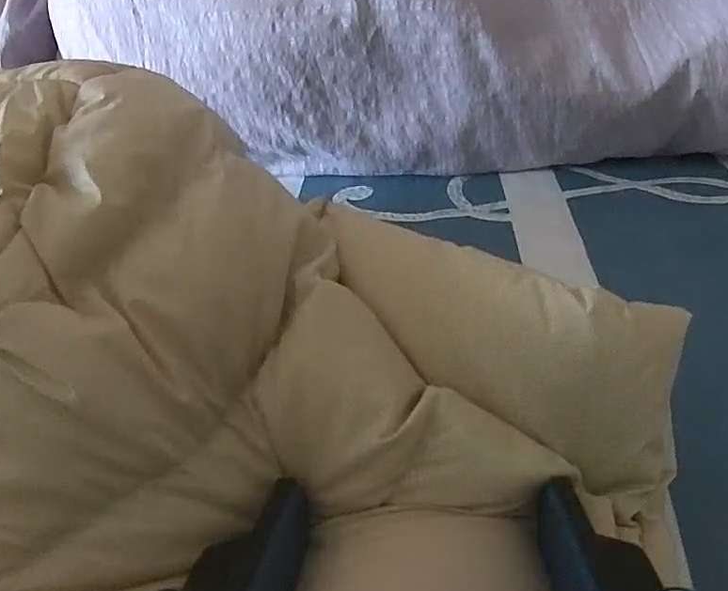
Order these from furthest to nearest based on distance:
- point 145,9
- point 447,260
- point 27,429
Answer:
1. point 145,9
2. point 447,260
3. point 27,429

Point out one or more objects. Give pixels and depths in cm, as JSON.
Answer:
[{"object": "jacket", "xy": [7, 386], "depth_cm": 8.6}]

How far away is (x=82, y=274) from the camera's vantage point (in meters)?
0.099

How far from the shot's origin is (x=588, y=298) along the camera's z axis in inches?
4.09

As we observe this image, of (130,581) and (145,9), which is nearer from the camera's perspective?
(130,581)

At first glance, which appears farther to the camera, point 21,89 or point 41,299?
point 21,89

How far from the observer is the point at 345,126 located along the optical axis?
0.255m

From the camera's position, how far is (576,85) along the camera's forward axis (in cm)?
22.7

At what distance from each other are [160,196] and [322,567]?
0.252 ft

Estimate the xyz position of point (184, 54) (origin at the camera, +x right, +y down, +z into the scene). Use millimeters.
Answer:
(-84, -112, 243)

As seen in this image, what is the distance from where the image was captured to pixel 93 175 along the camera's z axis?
0.105m

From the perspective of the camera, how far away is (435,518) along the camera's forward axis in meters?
0.103

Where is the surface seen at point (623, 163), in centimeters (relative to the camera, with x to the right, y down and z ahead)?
(12.8, -6.9, 26.7)

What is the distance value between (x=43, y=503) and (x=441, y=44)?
0.704ft

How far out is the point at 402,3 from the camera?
215 millimetres

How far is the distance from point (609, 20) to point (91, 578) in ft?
0.896

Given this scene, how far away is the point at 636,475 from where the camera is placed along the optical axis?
0.104 m

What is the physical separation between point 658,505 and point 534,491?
0.100ft
